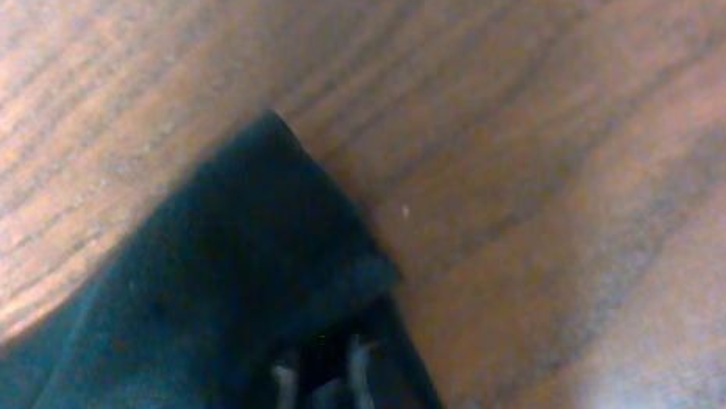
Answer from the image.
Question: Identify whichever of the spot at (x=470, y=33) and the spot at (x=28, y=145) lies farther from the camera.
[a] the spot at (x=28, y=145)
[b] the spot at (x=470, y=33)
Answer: [a]

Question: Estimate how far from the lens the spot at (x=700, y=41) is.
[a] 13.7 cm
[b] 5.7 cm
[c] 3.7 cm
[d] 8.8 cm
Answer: [d]

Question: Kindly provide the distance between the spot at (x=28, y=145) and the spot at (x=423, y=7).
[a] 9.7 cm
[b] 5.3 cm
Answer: [a]

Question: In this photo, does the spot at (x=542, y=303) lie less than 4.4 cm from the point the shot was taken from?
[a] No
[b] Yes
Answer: [a]

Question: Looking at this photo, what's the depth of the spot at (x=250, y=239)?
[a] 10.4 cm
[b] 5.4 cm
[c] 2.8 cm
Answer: [a]

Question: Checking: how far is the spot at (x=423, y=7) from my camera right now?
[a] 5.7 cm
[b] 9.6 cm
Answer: [b]

